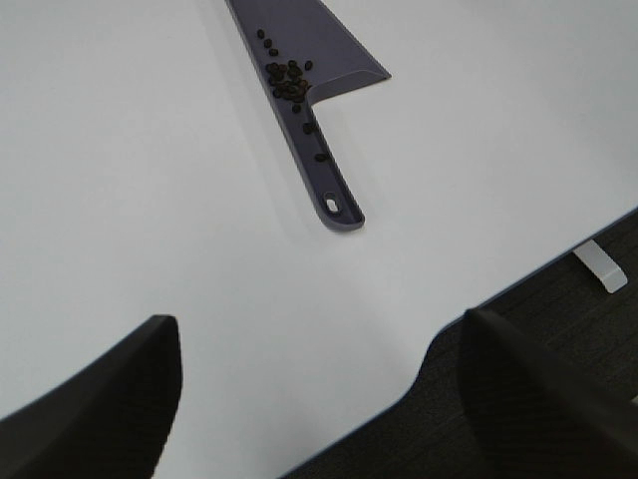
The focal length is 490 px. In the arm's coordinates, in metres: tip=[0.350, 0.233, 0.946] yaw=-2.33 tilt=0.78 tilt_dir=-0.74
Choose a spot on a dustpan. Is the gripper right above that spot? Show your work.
Dustpan: at (329, 55)
Where the gripper would land: (314, 404)
Error right in the image ≈ 0.011 m
Error up in the image ≈ 0.301 m
Image right, in the arm's axes = (cos(yaw), sin(yaw)) = (cos(-2.33), sin(-2.33)) = (-0.688, -0.725)
Image up, in the arm's axes = (-sin(yaw), cos(yaw)) = (0.725, -0.688)
Move = error right * image right + error up * image up = 0.011 * (-0.688, -0.725) + 0.301 * (0.725, -0.688) = (0.211, -0.215) m
Goal = tip + move = (0.350, 0.233) + (0.211, -0.215) = (0.561, 0.018) m
Length of the move = sqrt(0.211^2 + (-0.215)^2) = 0.301 m
Lined up (within 0.02 m)? 0.301 >= 0.02, so no
